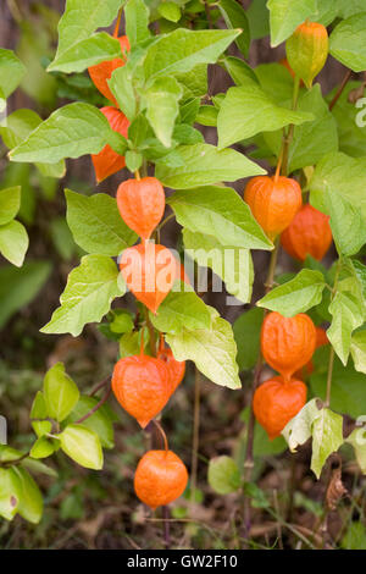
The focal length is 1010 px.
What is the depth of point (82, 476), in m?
1.220
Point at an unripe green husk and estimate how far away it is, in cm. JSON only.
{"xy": [308, 50], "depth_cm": 80.2}
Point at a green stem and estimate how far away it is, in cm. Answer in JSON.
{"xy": [332, 349], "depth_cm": 87.0}
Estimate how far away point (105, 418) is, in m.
0.950
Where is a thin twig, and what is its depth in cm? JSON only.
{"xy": [340, 88], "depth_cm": 91.6}
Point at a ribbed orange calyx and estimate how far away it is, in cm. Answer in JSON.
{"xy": [107, 153], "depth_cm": 80.8}
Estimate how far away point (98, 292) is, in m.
0.790
